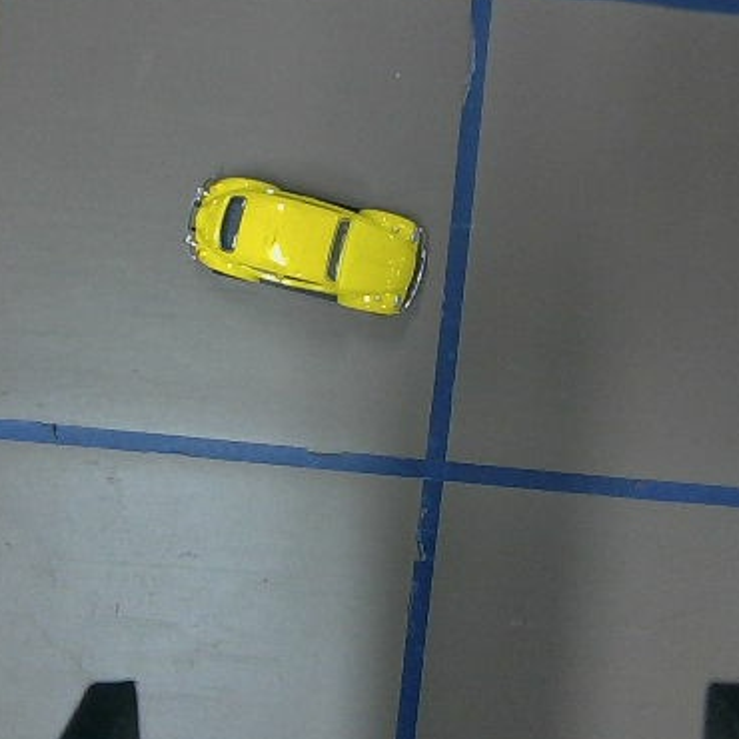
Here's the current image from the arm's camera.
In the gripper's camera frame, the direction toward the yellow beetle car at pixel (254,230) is up.
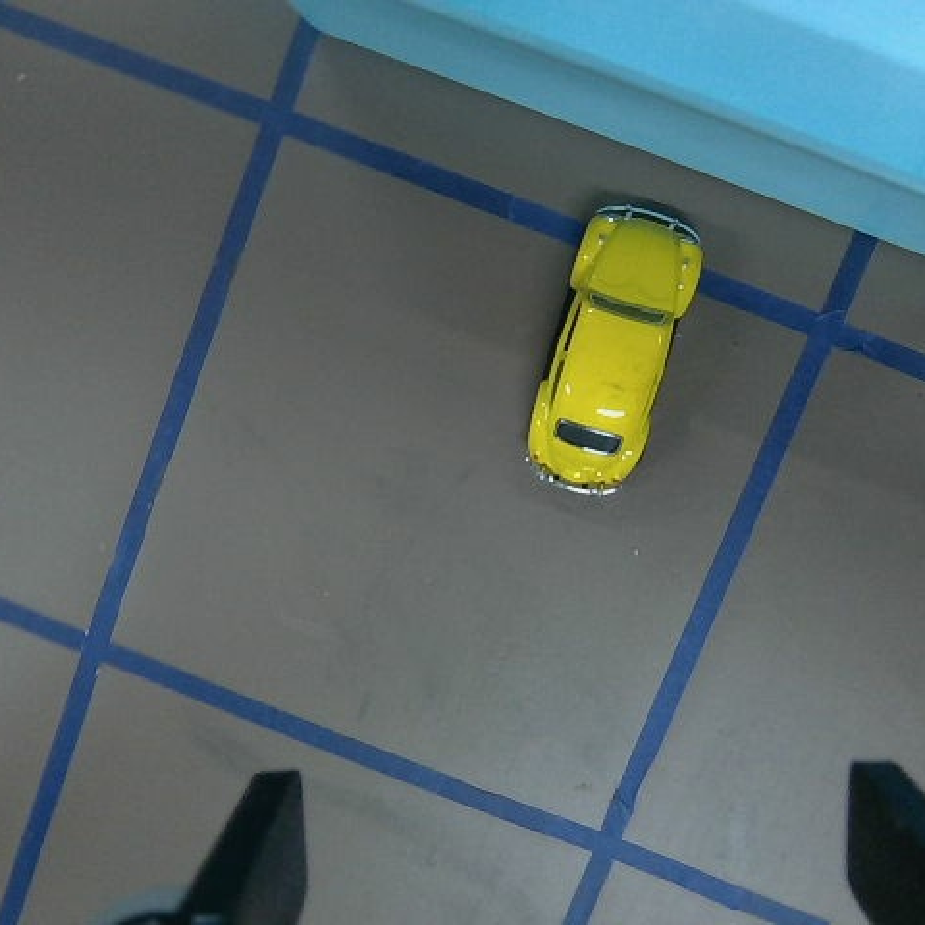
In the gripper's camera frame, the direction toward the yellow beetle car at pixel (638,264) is up.
